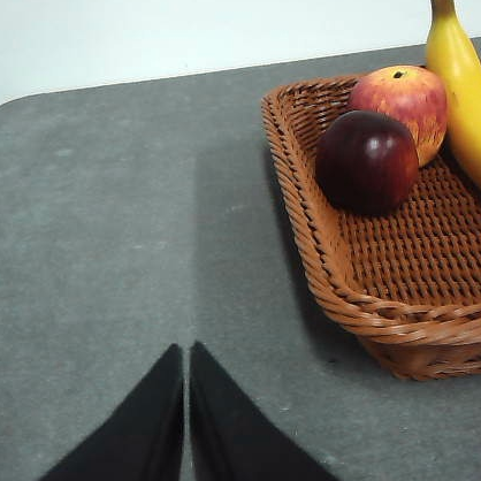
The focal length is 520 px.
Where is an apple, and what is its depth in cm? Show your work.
Position in the image: (406, 93)
Edge pixels: (369, 72), (444, 133)
Apparent size = √((444 - 369)² + (133 - 72)²) = 97 px
Actual size ≈ 6.8 cm
Distance from the camera = focal length × actual size / apparent size = 520 × 6.8 / 97 = 36.5 cm
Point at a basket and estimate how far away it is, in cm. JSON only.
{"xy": [435, 283], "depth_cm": 28.9}
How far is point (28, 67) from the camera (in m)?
0.697
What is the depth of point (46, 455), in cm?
24.5
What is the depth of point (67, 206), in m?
0.443
